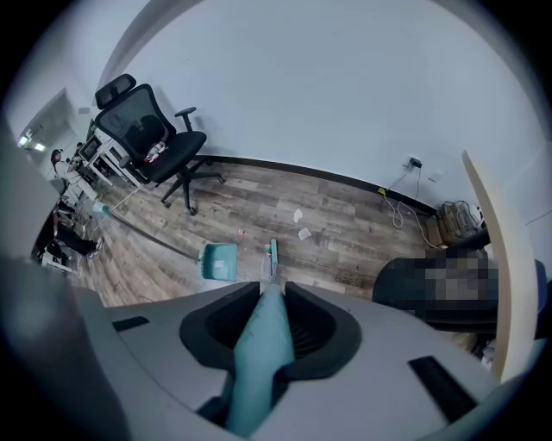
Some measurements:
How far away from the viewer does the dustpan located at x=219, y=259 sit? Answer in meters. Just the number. 0.83
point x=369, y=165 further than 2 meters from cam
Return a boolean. False
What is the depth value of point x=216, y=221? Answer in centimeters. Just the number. 104
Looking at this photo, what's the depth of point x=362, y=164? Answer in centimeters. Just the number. 82
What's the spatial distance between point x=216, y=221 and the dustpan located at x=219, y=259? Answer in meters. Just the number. 0.35
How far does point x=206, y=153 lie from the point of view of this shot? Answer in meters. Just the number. 1.24
